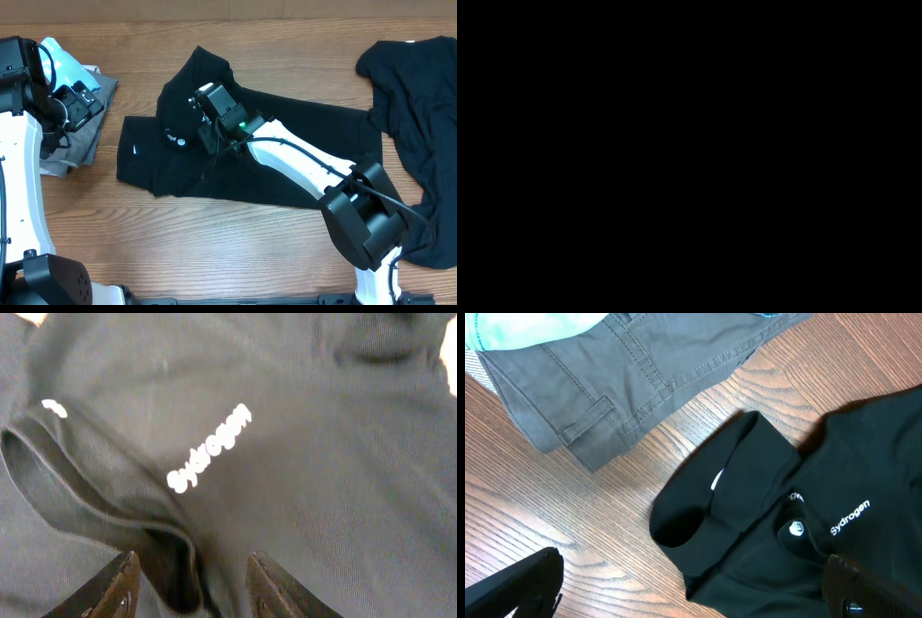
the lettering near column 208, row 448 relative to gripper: Right: 9 millimeters; up: 12 millimeters; forward: 82 millimeters.
